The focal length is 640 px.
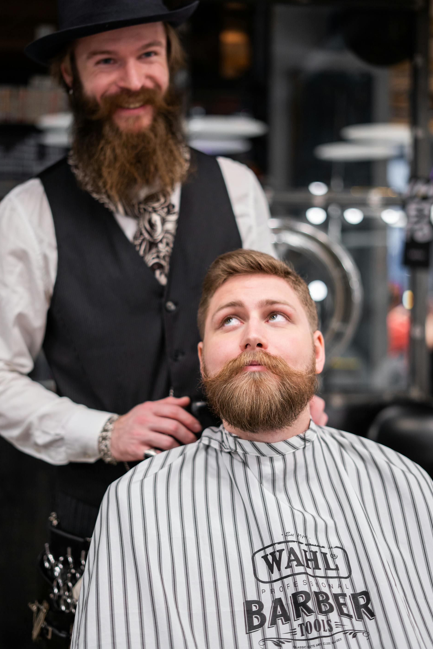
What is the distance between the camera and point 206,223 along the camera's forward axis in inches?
72.8

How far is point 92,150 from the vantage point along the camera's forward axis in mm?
1804

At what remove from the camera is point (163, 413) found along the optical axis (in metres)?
1.53

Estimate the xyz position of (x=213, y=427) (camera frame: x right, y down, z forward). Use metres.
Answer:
(-0.01, 0.25, 1.55)

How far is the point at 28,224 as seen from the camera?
68.9 inches

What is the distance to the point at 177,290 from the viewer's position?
1.75 m

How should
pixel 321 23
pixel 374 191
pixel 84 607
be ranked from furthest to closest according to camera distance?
pixel 321 23 > pixel 374 191 > pixel 84 607

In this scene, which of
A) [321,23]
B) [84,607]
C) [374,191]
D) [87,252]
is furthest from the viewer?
[321,23]

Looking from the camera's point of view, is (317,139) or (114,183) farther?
(317,139)

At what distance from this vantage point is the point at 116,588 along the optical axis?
1274 mm

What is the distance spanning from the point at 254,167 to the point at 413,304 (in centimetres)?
190

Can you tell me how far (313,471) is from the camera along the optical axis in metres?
1.47

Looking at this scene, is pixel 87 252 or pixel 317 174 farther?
pixel 317 174

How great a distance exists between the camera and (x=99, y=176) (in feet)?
5.91

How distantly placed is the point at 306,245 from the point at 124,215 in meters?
2.08

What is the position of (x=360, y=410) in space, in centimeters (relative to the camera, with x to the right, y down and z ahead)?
(70, 41, 310)

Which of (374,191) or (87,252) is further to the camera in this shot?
(374,191)

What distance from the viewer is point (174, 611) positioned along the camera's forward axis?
125 cm

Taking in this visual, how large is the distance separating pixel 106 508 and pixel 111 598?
18 cm

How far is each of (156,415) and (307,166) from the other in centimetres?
330

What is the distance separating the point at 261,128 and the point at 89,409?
3.47 metres

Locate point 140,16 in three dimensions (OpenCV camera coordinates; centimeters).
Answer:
(-19, -79, 164)

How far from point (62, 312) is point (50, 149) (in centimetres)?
237
